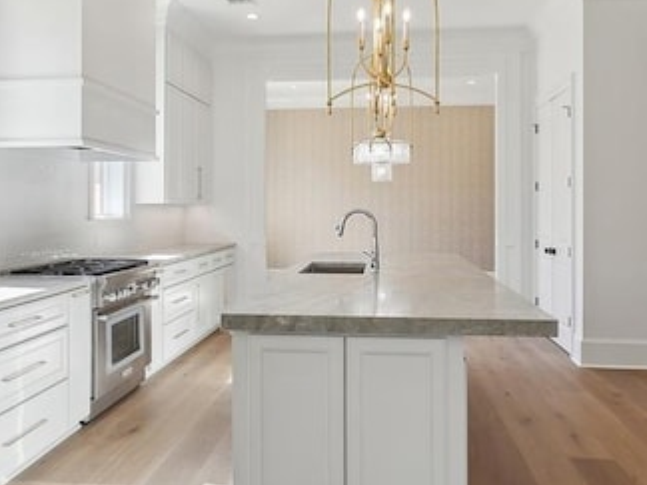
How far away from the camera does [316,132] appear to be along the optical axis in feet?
32.4

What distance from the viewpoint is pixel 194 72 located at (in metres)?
6.07

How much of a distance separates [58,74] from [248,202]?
136 inches

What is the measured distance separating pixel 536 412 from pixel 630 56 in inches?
108

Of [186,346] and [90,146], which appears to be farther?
[186,346]

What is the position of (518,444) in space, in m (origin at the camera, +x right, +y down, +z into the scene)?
(1.02, 1.06, 3.33)

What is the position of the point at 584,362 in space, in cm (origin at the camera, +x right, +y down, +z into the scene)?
(197, 90, 477)

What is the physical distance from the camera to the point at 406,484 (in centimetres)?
211

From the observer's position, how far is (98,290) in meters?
3.53

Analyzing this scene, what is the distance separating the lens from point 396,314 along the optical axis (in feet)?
6.58

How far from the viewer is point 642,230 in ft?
15.3

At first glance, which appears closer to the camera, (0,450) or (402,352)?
(402,352)

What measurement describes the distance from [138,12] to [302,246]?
6223 millimetres

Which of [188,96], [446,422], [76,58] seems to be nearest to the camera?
[446,422]

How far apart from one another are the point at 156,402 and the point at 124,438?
606 mm

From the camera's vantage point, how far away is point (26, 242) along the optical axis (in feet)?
12.2

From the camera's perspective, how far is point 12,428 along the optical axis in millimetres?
2779

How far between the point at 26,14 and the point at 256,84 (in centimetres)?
344

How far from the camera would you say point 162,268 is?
4.68 meters

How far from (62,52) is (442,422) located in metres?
2.77

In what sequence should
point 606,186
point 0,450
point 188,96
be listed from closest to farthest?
point 0,450, point 606,186, point 188,96

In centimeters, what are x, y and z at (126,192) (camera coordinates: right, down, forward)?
(-171, -44, 527)

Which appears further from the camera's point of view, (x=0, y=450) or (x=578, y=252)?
(x=578, y=252)
